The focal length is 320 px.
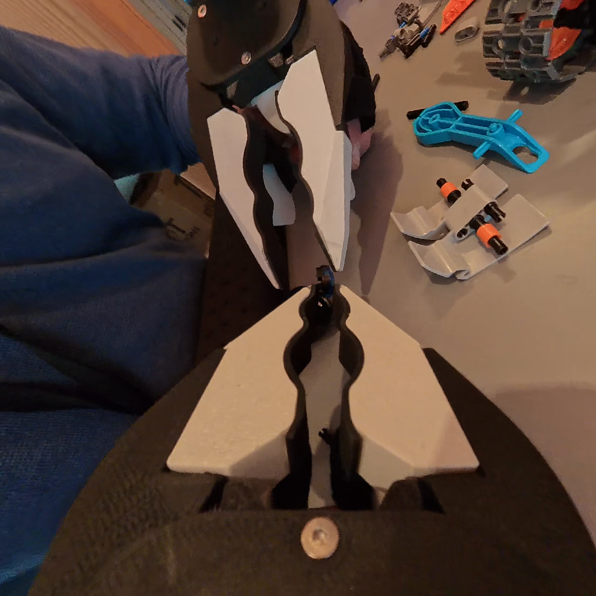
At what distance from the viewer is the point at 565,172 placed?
0.458ft

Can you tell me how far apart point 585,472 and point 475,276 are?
0.287 ft

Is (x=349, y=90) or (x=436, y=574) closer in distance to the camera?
(x=436, y=574)

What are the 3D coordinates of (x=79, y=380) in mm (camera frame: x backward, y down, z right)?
(-222, 57, -144)

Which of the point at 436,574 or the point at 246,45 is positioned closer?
the point at 436,574

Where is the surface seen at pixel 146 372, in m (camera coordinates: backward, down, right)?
(-0.247, 0.058, -0.113)

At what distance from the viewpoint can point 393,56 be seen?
0.29 meters

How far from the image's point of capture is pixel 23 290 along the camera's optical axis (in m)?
0.23

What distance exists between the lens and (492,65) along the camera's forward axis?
0.559ft

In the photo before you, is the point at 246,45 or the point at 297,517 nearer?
the point at 297,517

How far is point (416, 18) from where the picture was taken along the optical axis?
289mm

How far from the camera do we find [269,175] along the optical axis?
0.680ft

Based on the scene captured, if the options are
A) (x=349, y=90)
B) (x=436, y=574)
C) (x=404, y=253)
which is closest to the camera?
(x=436, y=574)

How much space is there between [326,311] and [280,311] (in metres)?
0.04

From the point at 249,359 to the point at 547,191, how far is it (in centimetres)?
15.5

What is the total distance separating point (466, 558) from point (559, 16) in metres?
0.22

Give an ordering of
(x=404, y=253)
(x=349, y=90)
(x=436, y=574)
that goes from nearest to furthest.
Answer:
1. (x=436, y=574)
2. (x=349, y=90)
3. (x=404, y=253)

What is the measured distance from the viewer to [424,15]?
28.1 cm

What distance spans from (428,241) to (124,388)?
8.91 inches

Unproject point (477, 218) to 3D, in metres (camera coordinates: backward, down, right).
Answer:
(-0.147, -0.037, 0.086)

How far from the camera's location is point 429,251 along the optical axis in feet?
0.51

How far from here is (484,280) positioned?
144 millimetres
